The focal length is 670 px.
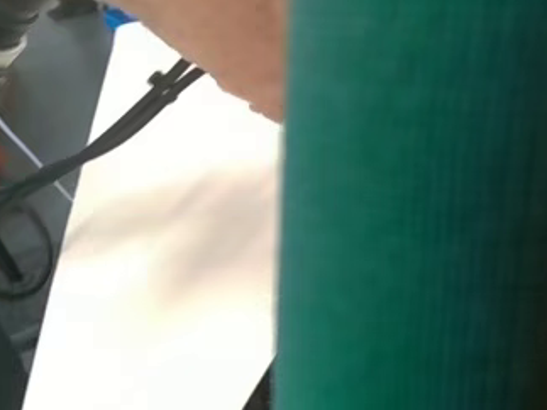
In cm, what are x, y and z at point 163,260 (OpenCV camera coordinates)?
(-5.9, 3.0, 37.3)

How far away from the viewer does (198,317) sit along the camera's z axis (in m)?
0.330

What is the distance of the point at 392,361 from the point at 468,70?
24mm

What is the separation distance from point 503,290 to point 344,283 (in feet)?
0.044

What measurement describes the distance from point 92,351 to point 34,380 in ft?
0.091

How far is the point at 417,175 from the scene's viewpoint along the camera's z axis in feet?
0.175

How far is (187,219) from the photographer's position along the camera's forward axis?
15.69 inches

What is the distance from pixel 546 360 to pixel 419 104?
2.4 cm

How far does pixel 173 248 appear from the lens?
379mm

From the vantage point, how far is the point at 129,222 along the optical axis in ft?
1.341

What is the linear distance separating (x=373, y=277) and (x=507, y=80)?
0.019 metres

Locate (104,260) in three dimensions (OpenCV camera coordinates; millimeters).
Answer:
(-93, 31, 384)

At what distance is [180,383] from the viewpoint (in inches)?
11.87

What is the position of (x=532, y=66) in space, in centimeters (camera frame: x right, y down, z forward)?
(2.0, -1.1, 5.1)

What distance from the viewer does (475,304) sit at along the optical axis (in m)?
0.052

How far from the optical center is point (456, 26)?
51 millimetres

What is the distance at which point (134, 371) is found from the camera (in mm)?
314

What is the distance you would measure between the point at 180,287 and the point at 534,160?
1.022 feet
